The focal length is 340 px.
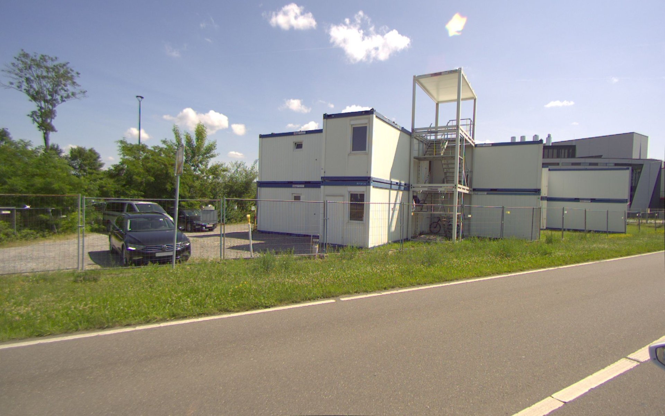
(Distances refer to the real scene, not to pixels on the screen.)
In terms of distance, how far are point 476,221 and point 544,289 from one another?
15363mm

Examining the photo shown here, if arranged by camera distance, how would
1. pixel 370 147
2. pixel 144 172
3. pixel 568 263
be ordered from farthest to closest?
1. pixel 144 172
2. pixel 370 147
3. pixel 568 263

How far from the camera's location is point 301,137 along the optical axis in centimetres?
1866

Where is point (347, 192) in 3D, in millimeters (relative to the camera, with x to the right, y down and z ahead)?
(527, -726, 14547)

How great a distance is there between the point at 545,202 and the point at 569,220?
2.50 meters

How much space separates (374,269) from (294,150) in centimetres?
1261

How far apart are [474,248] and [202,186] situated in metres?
23.2

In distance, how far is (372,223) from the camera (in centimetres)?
1464

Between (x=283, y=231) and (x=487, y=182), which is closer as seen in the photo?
(x=283, y=231)

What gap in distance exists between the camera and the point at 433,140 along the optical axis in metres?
20.6

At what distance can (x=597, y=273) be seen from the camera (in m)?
8.18

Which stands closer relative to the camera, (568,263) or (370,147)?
(568,263)

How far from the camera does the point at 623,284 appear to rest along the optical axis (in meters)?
7.05

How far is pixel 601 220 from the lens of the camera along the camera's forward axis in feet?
102

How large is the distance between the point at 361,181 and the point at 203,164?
65.7ft

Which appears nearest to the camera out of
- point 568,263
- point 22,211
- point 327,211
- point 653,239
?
point 568,263

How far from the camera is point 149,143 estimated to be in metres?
26.3

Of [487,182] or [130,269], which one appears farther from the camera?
[487,182]

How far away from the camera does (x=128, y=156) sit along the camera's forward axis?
79.1 ft

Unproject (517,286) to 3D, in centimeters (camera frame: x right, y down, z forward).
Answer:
(364, 144, 677)

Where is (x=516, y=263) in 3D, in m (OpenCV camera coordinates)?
(4.85, 1.37, 9.12)

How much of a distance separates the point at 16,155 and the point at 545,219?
41402 mm

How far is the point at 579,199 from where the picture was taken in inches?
1250
